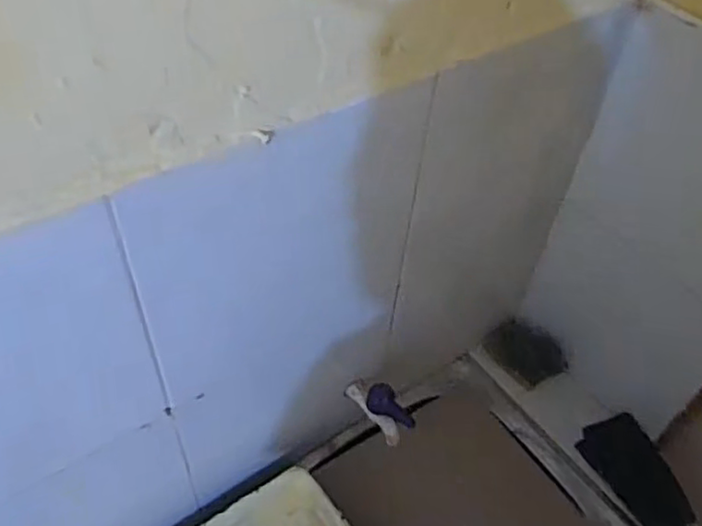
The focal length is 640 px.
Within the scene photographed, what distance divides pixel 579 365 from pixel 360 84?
2.145 feet

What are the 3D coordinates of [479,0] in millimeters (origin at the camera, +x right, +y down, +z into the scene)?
(107, -218, 531)

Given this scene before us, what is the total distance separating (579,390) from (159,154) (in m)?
0.77

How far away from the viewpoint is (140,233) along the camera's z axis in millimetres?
463

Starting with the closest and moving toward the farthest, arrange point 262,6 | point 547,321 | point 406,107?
point 262,6
point 406,107
point 547,321

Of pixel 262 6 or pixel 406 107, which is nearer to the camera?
pixel 262 6

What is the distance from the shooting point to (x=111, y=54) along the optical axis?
1.235 ft

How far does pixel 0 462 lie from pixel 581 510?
75.4 centimetres

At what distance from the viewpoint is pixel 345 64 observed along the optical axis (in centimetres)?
48.8

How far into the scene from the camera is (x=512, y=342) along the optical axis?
1012 millimetres

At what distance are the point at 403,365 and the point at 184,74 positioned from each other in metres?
0.59

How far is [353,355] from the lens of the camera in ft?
2.71

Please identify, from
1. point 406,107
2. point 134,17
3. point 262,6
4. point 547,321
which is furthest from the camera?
point 547,321

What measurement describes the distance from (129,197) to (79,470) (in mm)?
342

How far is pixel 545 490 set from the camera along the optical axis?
94.4cm

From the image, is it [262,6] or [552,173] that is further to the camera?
[552,173]

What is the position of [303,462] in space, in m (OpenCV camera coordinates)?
(-0.063, 0.266, 0.850)

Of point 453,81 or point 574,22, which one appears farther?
point 574,22

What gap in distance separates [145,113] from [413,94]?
0.24 metres

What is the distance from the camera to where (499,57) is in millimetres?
598

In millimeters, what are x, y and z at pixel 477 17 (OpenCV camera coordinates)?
(106, -207, 538)

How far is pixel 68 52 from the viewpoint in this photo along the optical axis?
0.36m

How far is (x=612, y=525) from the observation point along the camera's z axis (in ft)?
2.96
